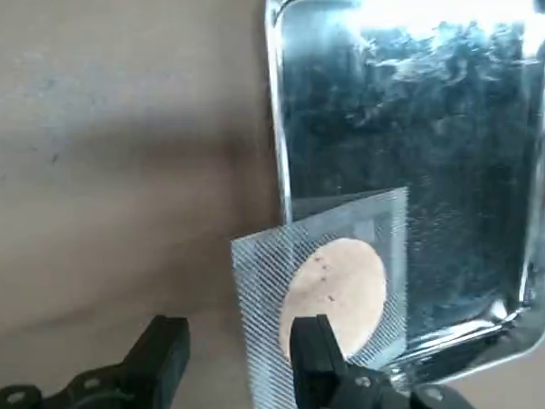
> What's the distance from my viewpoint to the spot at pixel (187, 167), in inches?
Measured from the camera, the spot at pixel (187, 167) is 7.4 inches away.
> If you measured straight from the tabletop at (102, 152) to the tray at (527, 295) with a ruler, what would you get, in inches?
The segment joining the tabletop at (102, 152) and the tray at (527, 295) has a length of 12.3 inches.
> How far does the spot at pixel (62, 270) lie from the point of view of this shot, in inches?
The spot at pixel (62, 270) lies at roughly 7.2 inches from the camera.
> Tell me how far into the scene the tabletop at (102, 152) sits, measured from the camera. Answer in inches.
The z-distance from the camera to the tabletop at (102, 152) is 6.9 inches.
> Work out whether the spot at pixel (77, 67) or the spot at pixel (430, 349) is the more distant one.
In this photo, of the spot at pixel (77, 67) and the spot at pixel (430, 349), the more distant one is the spot at pixel (430, 349).
